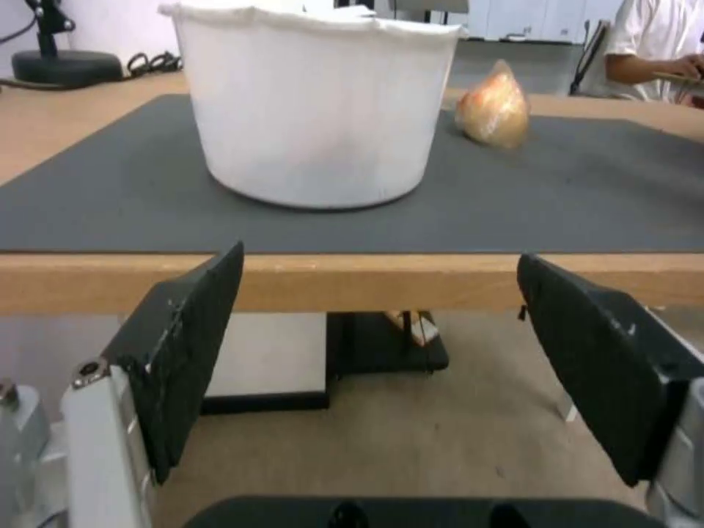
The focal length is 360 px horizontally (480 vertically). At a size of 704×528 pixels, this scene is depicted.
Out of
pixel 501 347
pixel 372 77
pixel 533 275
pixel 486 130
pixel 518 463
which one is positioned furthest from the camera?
pixel 501 347

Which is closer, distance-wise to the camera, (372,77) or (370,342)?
(372,77)

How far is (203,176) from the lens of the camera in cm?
30.7

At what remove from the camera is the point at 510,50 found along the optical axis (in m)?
3.06

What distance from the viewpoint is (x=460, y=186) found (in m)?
0.33

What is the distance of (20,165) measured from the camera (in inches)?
11.74

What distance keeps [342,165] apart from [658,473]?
20.9 cm

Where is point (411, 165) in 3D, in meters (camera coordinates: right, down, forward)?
(0.047, -0.061, 0.283)

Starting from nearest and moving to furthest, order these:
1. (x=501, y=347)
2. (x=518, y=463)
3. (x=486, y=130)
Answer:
(x=486, y=130) → (x=518, y=463) → (x=501, y=347)

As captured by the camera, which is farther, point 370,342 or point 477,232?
point 370,342

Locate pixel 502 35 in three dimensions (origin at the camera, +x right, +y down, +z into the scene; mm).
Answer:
(1212, -1400, 2841)

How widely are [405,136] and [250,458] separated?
38.38 inches

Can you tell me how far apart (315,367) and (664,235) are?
3.132 ft

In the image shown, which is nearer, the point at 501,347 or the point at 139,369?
the point at 139,369

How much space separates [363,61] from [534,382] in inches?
53.43

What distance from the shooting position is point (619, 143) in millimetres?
505

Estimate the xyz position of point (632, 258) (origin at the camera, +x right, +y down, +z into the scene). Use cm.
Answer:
(20.3, -0.5, 25.4)

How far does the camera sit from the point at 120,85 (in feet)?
1.96

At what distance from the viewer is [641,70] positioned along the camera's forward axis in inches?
67.61

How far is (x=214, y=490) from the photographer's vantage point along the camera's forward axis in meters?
0.96

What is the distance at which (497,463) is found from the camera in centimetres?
107.0

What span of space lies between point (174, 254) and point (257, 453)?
94.3 cm

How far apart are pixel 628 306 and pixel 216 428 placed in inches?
46.48
